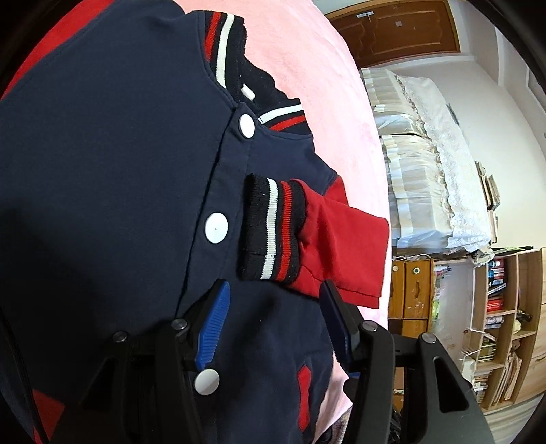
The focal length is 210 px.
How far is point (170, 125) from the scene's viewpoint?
3.04 inches

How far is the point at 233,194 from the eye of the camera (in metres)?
0.110

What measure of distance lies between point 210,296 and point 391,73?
2.015 metres

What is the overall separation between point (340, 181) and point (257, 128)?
126 mm

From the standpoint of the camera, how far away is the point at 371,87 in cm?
122.6

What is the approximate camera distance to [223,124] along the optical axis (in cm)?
10.5

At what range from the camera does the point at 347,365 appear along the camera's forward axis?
6.2 cm

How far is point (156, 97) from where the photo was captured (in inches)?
2.71

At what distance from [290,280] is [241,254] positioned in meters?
0.039

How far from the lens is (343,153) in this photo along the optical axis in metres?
0.284

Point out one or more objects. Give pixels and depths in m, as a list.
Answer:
- cuff (273,229): 0.127 m

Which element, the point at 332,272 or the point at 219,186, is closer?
the point at 219,186

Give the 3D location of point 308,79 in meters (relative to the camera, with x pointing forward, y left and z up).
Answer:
(0.228, -0.049, 0.207)

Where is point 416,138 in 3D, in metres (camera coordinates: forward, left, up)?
(0.987, -0.907, 0.587)

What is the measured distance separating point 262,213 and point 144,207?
69 millimetres

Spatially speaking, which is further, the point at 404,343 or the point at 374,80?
the point at 374,80

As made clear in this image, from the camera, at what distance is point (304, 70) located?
0.225 metres

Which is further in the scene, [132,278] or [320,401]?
[320,401]
